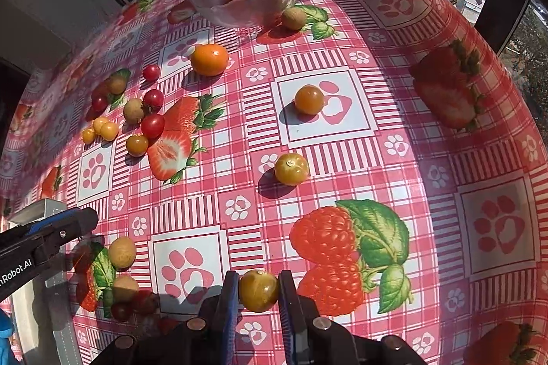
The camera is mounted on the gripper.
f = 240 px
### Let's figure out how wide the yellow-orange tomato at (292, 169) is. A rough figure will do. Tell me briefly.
Approximately 1 inch.

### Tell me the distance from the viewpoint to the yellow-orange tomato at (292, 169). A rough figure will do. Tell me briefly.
The camera is 6 inches from the yellow-orange tomato at (292, 169).

